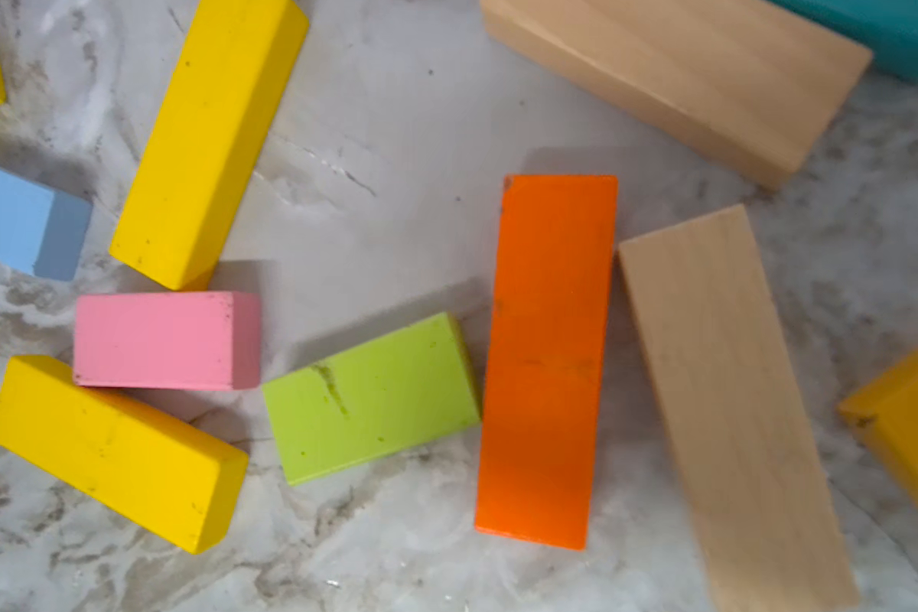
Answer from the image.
Prompt: What's the z-distance of the orange block at x=557, y=228 from the camera?
A. 5 in
B. 2 in
C. 11 in
Response: A

Prompt: Camera-to-green block at x=383, y=396 range?
A. 4 in
B. 3 in
C. 2 in
D. 6 in
Response: D

Prompt: Quick one: depth of the pink block at x=148, y=339?
A. 6 in
B. 4 in
C. 10 in
D. 3 in
Response: A

Prompt: Give your best guess for how wide the orange block at x=557, y=228 is. (Unit: inches)
Response: 1 in

